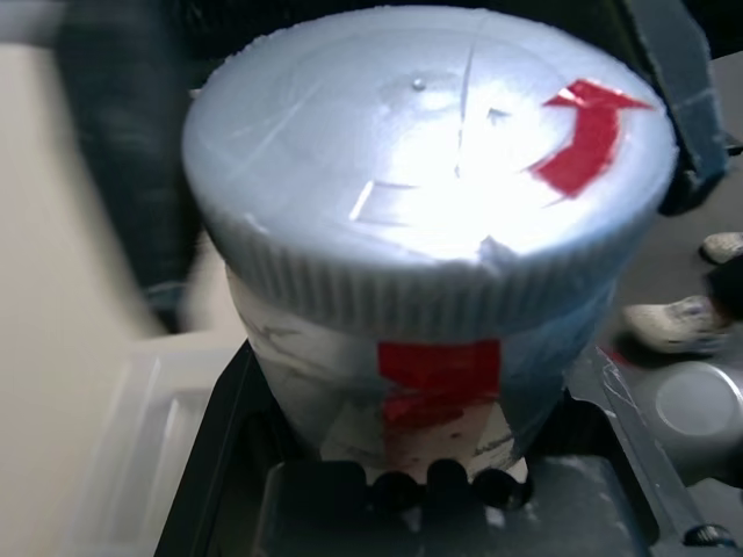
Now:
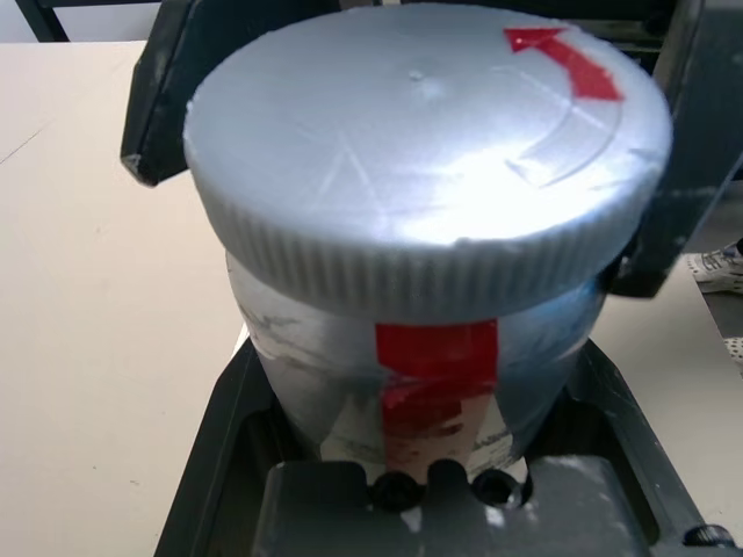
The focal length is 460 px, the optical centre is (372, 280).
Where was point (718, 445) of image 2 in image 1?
hidden
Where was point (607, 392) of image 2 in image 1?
on the gripper
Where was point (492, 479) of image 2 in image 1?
on the gripper
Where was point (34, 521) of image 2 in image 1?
out of view
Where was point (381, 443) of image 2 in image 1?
on the gripper
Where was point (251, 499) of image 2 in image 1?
on the gripper
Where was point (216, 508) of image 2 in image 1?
on the gripper
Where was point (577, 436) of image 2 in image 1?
on the gripper
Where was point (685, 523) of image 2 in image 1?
on the gripper
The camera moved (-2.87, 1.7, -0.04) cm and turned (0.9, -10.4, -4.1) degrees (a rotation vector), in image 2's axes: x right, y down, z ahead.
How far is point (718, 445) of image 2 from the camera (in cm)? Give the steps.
In image 1: hidden, so can't triangulate
Depth by eye ≈ 20.8 cm
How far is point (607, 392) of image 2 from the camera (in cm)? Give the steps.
In image 1: it moves with the camera, so can't triangulate
Depth by eye ≈ 8.1 cm
